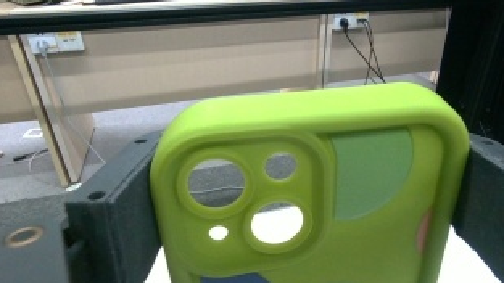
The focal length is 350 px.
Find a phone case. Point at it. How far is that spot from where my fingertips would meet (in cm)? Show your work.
Where the fingertips would meet: pixel (309, 149), depth ≈ 11.4 cm
Phone case: pixel (309, 241), depth ≈ 8.2 cm
Ahead = object depth − fingertip depth = 8.2 − 11.4 = -3.2 cm
Right of the fingertips ≈ -0.2 cm
Down from the fingertips ≈ 2.0 cm
Distance = √(ahead² + right² + down²) = √((-3.2)² + (-0.2)² + 2.0²) = 3.8 cm
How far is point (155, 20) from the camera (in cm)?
93.7
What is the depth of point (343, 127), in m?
0.074
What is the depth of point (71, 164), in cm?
161.6
